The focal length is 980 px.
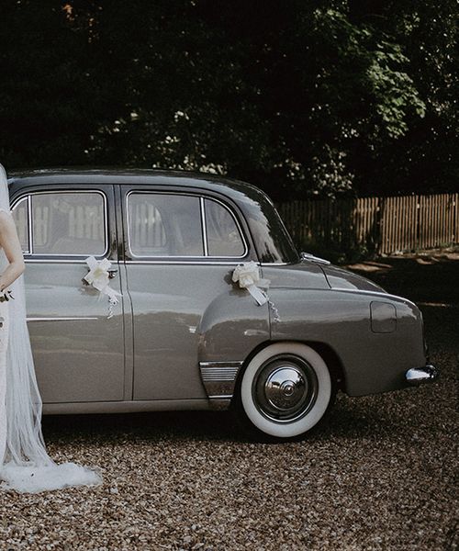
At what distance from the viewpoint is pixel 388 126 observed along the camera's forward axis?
802 inches

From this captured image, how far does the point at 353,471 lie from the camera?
569 cm

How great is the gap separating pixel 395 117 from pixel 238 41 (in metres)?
3.92

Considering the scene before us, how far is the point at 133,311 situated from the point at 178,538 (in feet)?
5.79

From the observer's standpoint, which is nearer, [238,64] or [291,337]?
[291,337]

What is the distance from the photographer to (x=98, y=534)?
15.1ft

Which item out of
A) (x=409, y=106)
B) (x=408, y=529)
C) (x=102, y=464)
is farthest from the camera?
(x=409, y=106)

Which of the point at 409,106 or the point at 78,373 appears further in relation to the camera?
the point at 409,106

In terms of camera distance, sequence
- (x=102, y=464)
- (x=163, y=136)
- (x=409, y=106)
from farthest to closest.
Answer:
1. (x=409, y=106)
2. (x=163, y=136)
3. (x=102, y=464)

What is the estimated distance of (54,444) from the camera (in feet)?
20.2

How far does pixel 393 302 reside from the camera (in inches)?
252

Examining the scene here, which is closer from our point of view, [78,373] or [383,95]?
[78,373]

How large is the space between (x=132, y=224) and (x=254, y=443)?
1598 millimetres

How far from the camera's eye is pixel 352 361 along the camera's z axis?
6270 millimetres

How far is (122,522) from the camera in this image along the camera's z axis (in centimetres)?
474

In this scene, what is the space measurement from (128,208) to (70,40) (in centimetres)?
1121

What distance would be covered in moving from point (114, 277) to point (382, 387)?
6.14ft

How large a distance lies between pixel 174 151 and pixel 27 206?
1114 centimetres

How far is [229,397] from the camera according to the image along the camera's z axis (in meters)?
6.15

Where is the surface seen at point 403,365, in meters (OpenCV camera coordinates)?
(1.13, 0.59, 6.38)

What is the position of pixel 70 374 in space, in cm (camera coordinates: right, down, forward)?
(-95, 59, 587)

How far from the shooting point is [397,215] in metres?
22.9

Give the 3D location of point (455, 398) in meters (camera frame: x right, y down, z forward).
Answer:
(1.78, 0.97, 7.73)
